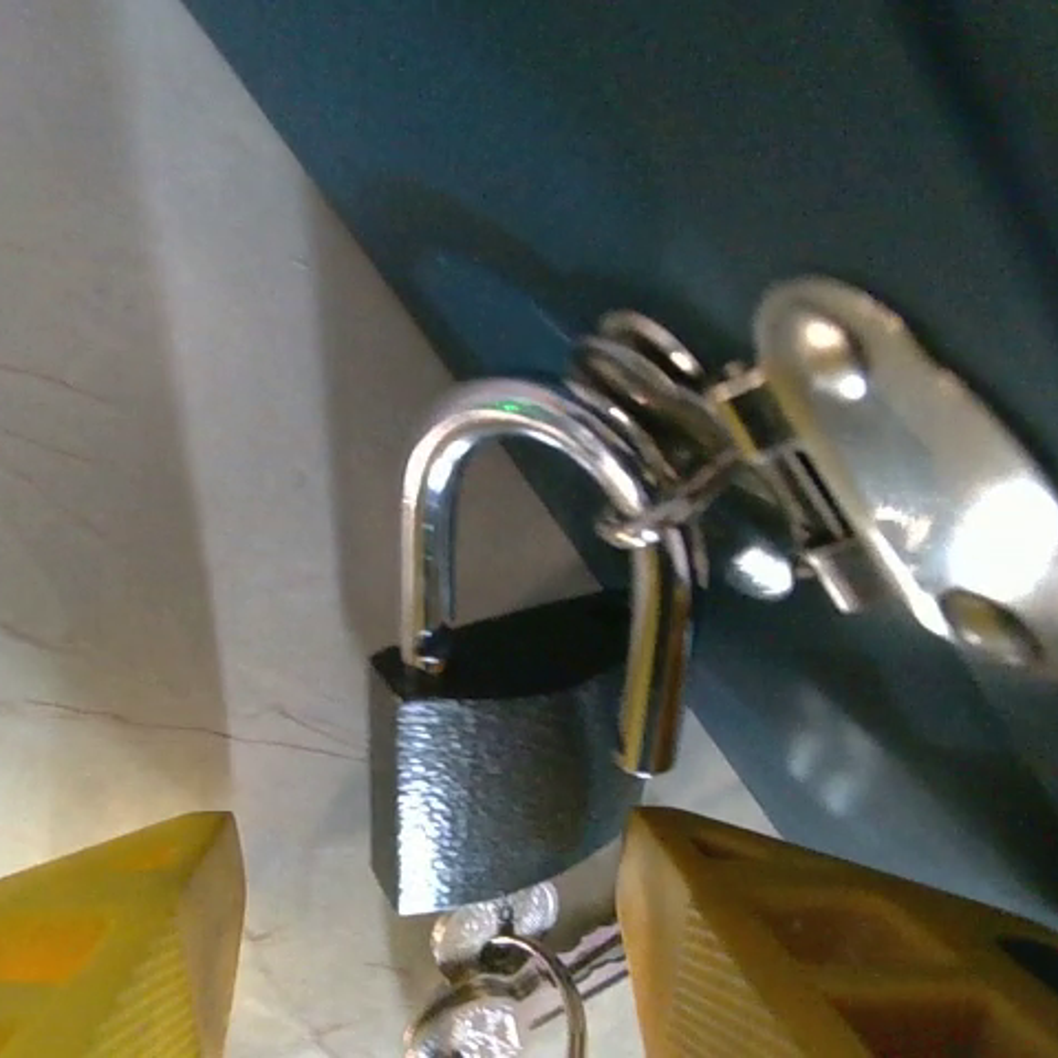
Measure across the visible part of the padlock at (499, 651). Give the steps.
True span ≈ 2.5 cm
Edges: (400, 639), (682, 674)
Span in the image = sqrt((682 - 400)^2 + (674 - 639)^2) = 284 px
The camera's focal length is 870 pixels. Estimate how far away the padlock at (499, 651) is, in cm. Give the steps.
Distance = focal length * true span / span in the image = 870 * 2.5 / 284 = 7.7 cm
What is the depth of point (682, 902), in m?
0.074
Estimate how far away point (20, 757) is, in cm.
9.2
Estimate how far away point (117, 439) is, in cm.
9.1
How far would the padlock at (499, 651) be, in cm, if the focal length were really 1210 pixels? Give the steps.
Distance = focal length * true span / span in the image = 1210 * 2.5 / 284 = 10.7 cm
